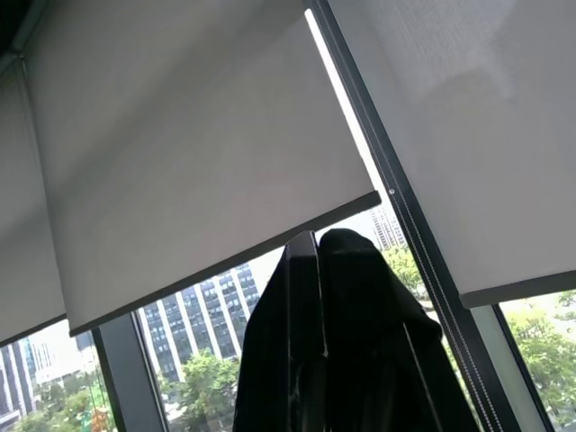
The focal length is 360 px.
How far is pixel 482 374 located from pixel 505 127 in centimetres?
41.6

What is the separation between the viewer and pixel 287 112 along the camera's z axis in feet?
2.256

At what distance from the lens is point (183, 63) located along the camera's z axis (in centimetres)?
82.7

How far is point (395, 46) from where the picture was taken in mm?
610

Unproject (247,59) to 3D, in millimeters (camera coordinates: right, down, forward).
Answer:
(-76, -317, 735)

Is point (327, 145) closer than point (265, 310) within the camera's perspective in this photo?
No

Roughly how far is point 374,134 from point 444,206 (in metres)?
0.177

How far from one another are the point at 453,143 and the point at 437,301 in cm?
27.8

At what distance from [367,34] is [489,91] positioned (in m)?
0.234

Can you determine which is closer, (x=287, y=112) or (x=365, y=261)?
(x=365, y=261)

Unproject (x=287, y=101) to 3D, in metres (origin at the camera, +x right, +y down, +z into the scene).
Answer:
(0.007, -0.216, 0.687)

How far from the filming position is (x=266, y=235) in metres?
0.718

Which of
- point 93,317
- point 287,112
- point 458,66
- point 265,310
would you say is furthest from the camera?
point 93,317

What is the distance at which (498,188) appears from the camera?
1.766 feet

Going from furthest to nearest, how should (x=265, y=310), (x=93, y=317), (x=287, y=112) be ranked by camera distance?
(x=93, y=317)
(x=287, y=112)
(x=265, y=310)

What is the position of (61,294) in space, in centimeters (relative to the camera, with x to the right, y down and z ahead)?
(-71.4, 26.2, 113.5)

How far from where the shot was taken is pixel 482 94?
0.539 meters

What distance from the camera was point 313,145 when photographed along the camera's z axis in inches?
25.98

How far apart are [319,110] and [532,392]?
659mm

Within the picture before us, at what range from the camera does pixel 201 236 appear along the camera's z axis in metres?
0.813

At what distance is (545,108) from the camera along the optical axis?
1.629ft

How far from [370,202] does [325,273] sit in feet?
1.786

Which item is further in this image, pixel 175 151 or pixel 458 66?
pixel 175 151
